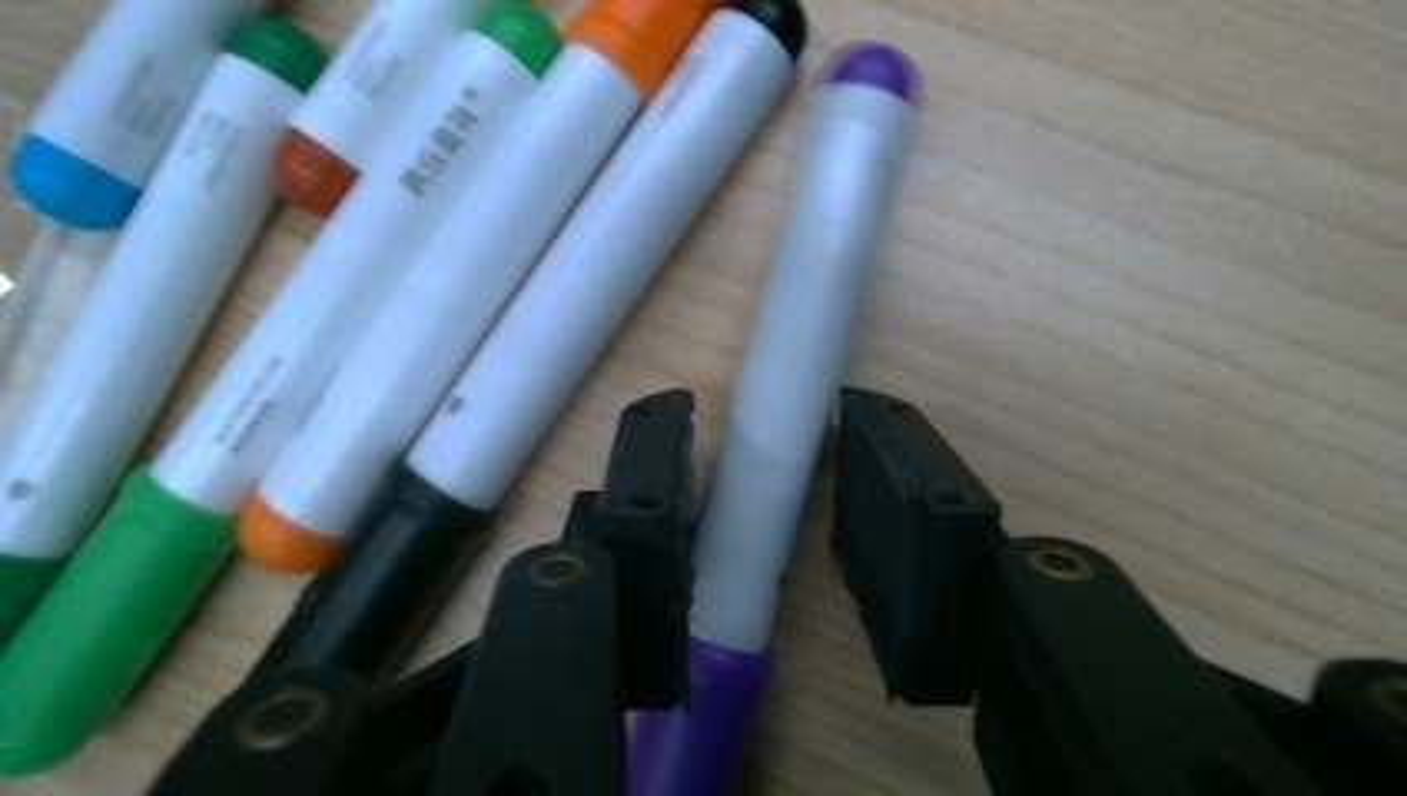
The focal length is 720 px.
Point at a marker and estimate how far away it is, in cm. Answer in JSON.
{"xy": [691, 737], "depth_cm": 9.0}
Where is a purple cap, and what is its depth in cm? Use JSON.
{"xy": [867, 61], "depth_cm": 10.7}
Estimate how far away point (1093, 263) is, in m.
0.113
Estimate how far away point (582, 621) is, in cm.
6.1
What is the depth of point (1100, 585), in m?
0.064
